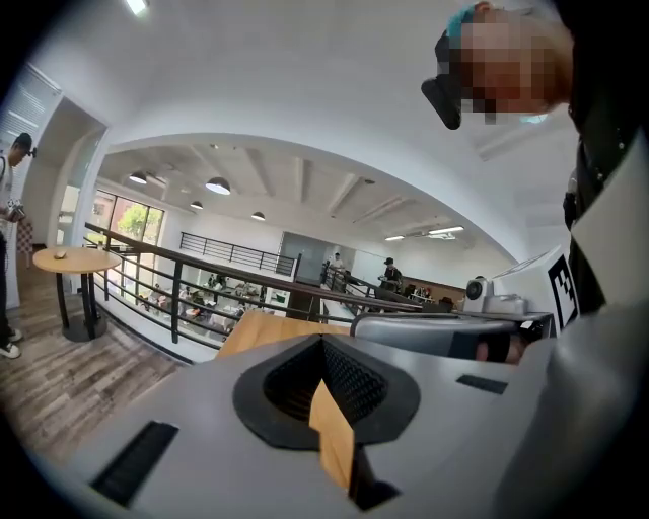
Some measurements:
The camera depth at the tabletop at (266, 328) is 81 cm.
The estimated depth of the point at (213, 136) from the camera is 101 cm.
Going straight from the point at (213, 136) to the tabletop at (266, 328) covers 171 cm.
For the point at (390, 201) versus the point at (230, 245), the deeper object is the point at (230, 245).
The vector from the point at (342, 132) to the point at (254, 158) has a length of 371 cm.
